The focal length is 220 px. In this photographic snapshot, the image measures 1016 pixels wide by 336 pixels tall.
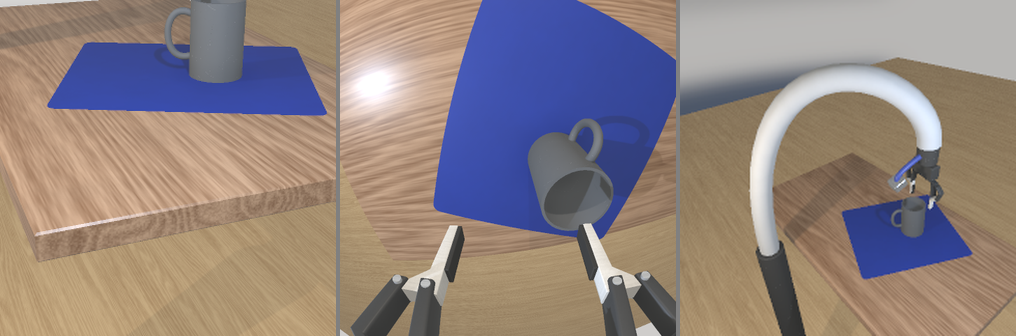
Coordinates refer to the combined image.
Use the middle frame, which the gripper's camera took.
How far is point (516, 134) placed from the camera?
0.286 m

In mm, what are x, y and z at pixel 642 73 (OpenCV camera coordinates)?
(190, -136, 248)

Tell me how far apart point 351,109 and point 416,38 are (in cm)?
14.1

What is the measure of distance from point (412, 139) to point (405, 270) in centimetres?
194.5

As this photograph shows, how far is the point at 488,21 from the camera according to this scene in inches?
8.66

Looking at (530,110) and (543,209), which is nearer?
(543,209)

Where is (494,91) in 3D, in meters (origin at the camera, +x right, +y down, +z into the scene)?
(-0.018, -0.095, 0.260)

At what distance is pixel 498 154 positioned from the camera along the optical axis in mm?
297

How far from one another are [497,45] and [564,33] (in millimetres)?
84

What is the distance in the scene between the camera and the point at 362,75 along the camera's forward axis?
0.237 metres

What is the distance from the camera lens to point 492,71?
24.8 centimetres

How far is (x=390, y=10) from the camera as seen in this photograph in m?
0.202

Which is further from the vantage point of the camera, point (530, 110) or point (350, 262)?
point (350, 262)

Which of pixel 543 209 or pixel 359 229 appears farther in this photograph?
pixel 359 229

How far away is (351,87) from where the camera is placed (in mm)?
243

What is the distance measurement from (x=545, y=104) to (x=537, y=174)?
0.320 ft

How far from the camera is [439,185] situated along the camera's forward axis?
315mm

